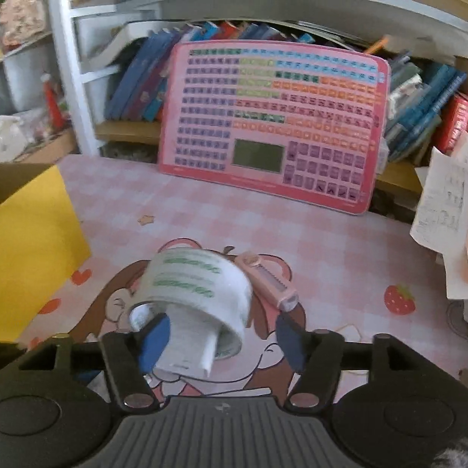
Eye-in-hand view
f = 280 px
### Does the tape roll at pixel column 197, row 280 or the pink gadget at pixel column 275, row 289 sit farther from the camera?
The pink gadget sits farther back.

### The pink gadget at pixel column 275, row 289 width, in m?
The pink gadget at pixel column 275, row 289: about 0.021 meters.

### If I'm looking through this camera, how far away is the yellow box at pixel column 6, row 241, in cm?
It's about 19.4 centimeters away.

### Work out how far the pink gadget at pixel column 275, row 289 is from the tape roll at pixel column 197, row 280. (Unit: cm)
~10.6 centimeters

